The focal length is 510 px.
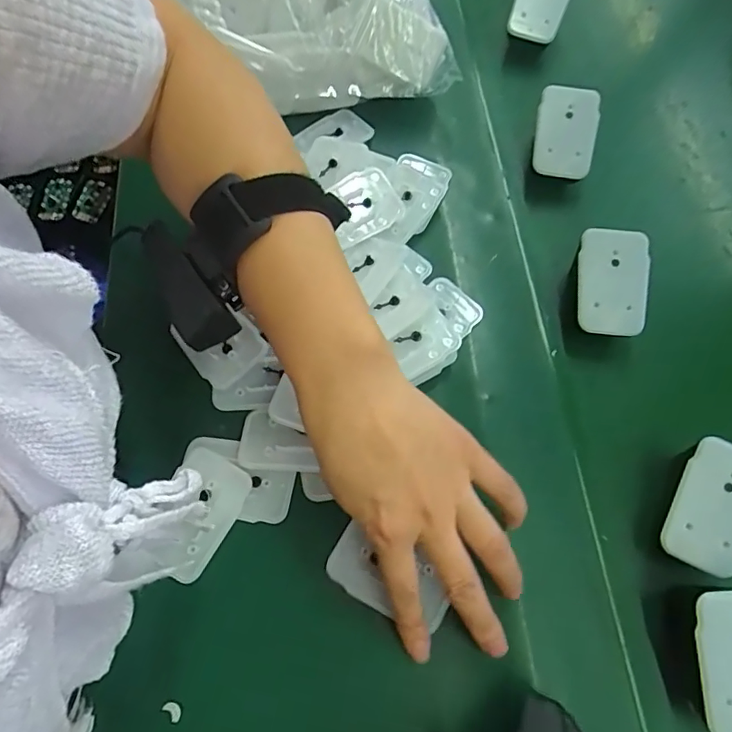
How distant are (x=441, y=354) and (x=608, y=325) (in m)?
0.107

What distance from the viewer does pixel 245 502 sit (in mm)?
304

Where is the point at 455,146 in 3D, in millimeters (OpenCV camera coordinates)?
(68, -169, 395)

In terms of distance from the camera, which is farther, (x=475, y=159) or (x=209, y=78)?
(x=475, y=159)

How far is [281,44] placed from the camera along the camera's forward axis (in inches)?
15.05

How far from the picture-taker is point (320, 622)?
0.286 metres

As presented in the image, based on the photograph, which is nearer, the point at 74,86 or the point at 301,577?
the point at 74,86

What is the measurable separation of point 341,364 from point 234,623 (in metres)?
0.163

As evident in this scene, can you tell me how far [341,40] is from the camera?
1.212 feet

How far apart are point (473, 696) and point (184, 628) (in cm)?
16.1

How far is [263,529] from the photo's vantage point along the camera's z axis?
302 mm

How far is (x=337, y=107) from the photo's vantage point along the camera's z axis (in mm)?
400

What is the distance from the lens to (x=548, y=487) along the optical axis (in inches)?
12.61

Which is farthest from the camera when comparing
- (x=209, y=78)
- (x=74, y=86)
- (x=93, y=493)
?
(x=209, y=78)

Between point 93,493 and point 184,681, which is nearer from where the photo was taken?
point 93,493

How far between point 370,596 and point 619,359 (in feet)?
0.728

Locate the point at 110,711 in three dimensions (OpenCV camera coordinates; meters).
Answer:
(-0.133, 0.180, 0.267)

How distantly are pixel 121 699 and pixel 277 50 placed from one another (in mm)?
427

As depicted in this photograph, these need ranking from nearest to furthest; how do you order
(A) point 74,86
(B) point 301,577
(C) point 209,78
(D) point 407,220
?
(A) point 74,86
(C) point 209,78
(B) point 301,577
(D) point 407,220

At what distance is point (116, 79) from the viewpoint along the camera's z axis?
0.220 metres

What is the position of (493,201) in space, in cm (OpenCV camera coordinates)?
(9.3, -12.1, 37.7)

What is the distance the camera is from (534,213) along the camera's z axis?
1.322 feet

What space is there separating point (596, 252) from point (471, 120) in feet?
0.478
